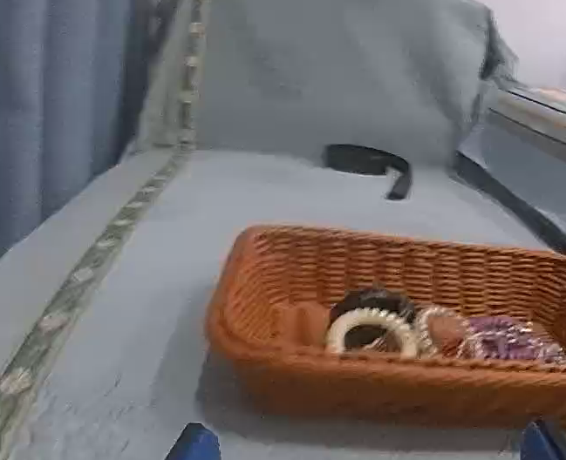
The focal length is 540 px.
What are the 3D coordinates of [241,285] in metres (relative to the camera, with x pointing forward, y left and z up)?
(0.343, 0.027, -0.035)

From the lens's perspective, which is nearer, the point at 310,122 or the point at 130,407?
the point at 130,407

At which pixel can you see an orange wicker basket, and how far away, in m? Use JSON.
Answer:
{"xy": [277, 285], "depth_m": 0.424}

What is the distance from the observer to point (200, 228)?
631mm

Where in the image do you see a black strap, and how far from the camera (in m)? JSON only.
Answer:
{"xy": [369, 158], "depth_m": 1.105}

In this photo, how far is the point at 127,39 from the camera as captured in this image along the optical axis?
1.197 metres

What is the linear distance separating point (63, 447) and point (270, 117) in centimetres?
99.4

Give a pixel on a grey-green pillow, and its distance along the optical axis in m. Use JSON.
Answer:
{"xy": [330, 58], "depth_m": 1.181}

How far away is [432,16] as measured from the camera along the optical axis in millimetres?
1182

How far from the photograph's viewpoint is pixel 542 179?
2.783 feet

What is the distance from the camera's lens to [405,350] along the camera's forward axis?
0.992 feet

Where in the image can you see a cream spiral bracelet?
(371,333)

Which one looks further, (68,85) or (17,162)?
(68,85)

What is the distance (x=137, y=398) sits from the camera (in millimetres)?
314

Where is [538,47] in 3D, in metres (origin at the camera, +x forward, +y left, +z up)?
(1.338, -0.697, 0.540)

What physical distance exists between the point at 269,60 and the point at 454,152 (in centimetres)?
47.4

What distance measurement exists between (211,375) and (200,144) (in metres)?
0.896

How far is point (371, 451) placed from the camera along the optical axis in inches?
10.95

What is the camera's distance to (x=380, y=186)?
91.7 cm

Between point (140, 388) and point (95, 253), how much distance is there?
25.0 centimetres

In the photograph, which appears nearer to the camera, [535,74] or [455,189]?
[455,189]
